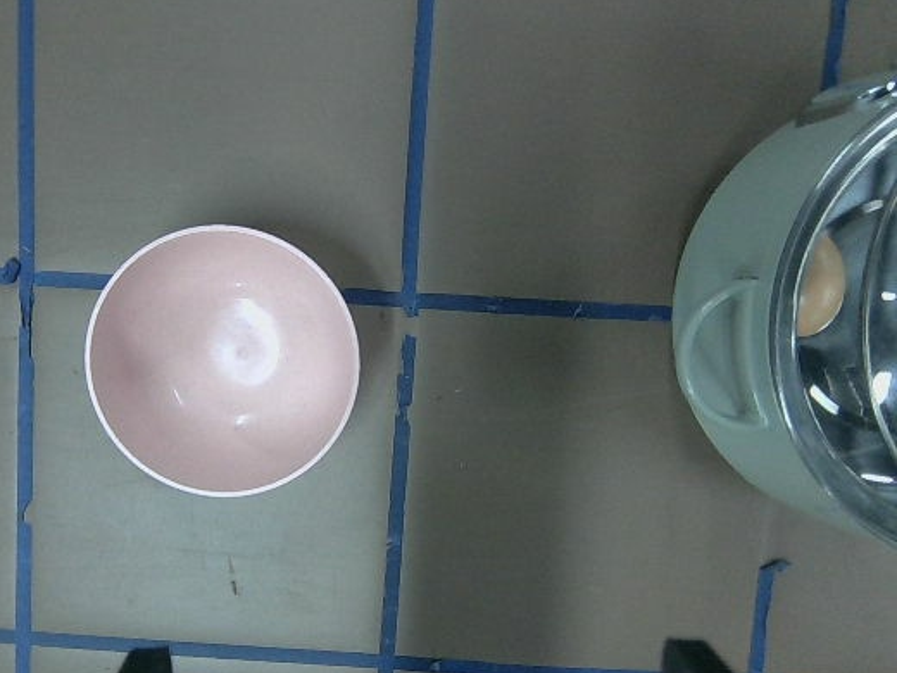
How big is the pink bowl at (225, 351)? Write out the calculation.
True size: about 14.9 cm
Edges: (222, 226), (222, 496)
Size in pixels = 496 - 226 = 270 px
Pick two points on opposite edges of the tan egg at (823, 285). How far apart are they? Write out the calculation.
True size: about 5.0 cm
Edges: (812, 333), (834, 242)
Size in pixels = sqrt((834 - 812)^2 + (333 - 242)^2) = 94 px
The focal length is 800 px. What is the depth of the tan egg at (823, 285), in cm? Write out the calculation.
Depth = focal length * true size / size in pixels = 800 * 5.0 / 94 = 42.6 cm
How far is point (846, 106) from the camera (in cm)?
38.5
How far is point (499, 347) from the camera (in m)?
0.498
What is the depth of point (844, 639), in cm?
51.6
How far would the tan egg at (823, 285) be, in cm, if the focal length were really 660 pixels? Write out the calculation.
Depth = focal length * true size / size in pixels = 660 * 5.0 / 94 = 35.1 cm
